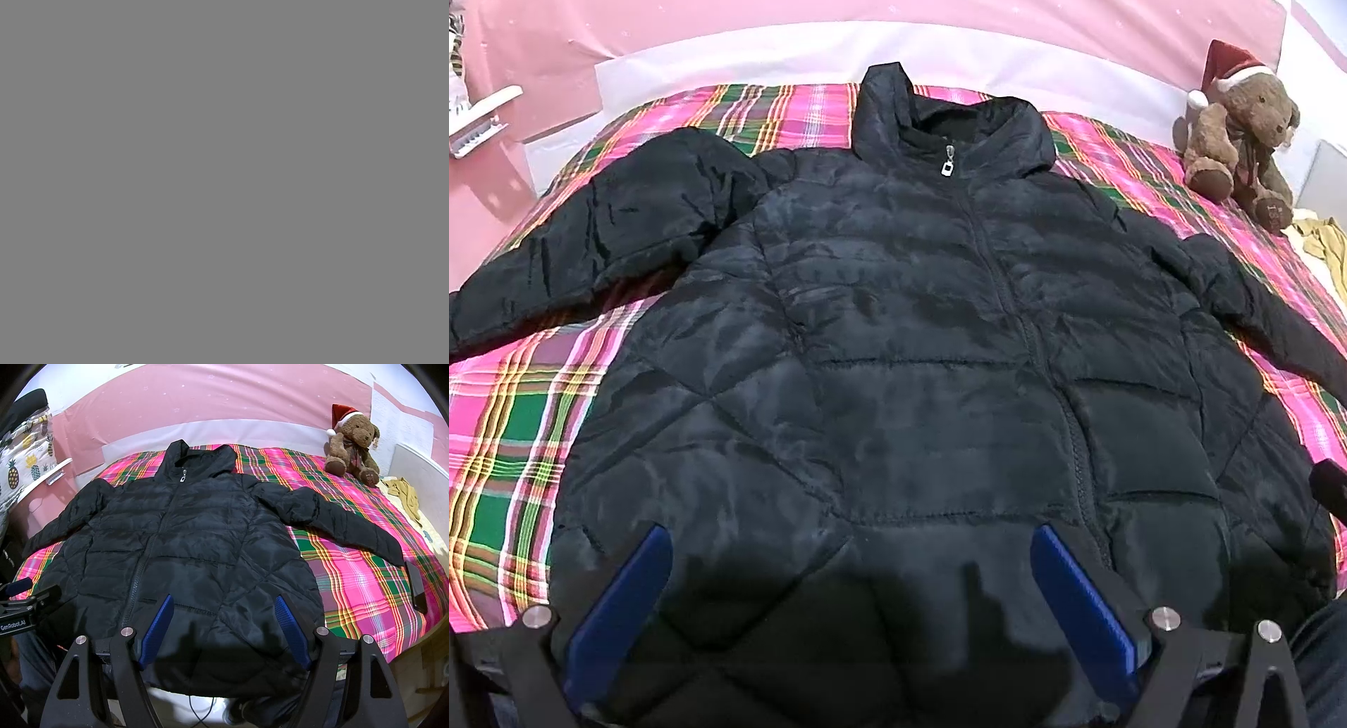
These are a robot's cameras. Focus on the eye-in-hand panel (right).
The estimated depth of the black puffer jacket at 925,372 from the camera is two hundred twenty-four millimetres.
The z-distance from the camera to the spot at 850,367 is two hundred twenty millimetres.
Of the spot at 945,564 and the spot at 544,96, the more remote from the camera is the spot at 544,96.
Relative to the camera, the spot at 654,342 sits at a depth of two hundred fifteen millimetres.
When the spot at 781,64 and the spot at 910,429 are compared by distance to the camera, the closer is the spot at 910,429.
